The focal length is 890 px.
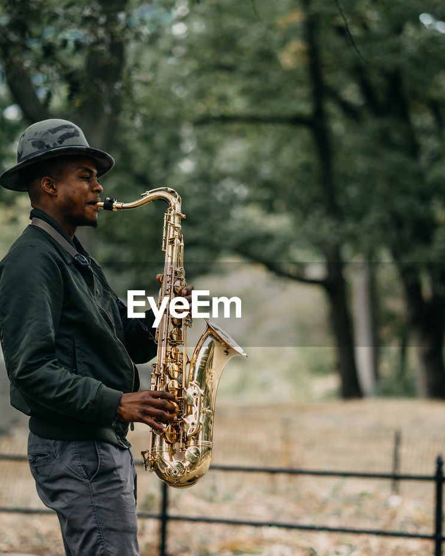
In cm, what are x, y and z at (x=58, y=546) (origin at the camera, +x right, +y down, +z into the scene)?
(-151, 248, 815)

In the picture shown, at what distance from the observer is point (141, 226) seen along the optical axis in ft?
66.1

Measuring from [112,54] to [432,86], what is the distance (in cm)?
1394

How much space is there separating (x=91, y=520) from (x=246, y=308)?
41.0m

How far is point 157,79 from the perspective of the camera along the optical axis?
19.6 m

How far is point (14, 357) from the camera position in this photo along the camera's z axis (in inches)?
126

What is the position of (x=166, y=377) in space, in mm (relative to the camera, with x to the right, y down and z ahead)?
(-237, 424, 3802)

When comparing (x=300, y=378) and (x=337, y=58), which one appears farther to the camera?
(x=300, y=378)

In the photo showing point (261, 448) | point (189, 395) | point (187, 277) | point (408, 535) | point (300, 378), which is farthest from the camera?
point (300, 378)

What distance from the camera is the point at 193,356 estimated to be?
4056 millimetres

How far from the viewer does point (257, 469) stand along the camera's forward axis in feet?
23.7

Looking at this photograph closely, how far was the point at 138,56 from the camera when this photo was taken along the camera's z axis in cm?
1880

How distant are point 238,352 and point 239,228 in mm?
17311

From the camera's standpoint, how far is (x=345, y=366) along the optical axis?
22331 millimetres

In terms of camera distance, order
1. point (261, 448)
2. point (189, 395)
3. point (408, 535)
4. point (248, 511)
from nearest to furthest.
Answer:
1. point (189, 395)
2. point (408, 535)
3. point (248, 511)
4. point (261, 448)

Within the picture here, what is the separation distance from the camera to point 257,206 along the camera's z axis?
2436cm

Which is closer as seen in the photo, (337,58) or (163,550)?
(163,550)

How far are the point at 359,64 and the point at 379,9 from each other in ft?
6.49

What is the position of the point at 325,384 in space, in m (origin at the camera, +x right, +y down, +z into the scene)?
(5.17, 5.34, 44.95)

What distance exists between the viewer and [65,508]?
3286 mm

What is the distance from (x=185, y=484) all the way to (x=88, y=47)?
17.2 ft

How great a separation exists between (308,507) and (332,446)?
404cm

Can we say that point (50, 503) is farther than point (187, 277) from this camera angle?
No
